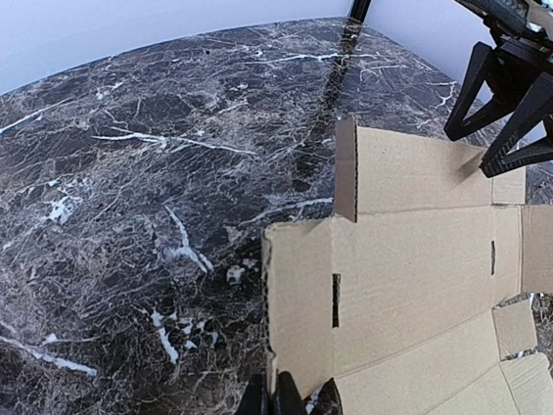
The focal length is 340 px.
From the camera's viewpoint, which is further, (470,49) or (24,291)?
(470,49)

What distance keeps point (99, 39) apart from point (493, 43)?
730mm

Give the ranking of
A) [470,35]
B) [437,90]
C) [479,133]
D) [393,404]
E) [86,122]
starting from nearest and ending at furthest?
[393,404] < [86,122] < [479,133] < [437,90] < [470,35]

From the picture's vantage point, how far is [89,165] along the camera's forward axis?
0.280 metres

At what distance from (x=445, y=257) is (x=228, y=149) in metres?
0.221

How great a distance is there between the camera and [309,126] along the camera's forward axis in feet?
1.235

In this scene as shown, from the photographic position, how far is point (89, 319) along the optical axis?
198 millimetres

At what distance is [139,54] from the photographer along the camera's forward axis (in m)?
0.420

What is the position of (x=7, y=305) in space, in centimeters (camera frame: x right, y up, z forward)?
(-19.8, -7.3, 18.4)

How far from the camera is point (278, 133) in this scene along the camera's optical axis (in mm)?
357

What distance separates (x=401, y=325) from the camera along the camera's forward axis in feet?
0.631

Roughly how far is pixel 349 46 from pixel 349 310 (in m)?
0.537

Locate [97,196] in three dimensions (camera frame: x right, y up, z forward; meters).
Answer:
(-0.154, 0.010, 0.261)

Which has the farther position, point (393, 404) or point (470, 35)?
point (470, 35)

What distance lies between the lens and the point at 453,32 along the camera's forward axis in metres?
0.604

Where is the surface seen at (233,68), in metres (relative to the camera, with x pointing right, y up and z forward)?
(-0.058, 0.190, 0.430)

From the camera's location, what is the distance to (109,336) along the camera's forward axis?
19.5cm

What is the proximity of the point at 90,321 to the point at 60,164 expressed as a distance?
0.162m

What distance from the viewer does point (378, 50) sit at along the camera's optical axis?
58.9cm

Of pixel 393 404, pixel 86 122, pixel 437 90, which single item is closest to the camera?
pixel 393 404

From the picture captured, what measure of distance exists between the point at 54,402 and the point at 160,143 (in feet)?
0.815

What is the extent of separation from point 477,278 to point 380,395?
0.383ft

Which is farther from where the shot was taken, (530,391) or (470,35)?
(470,35)
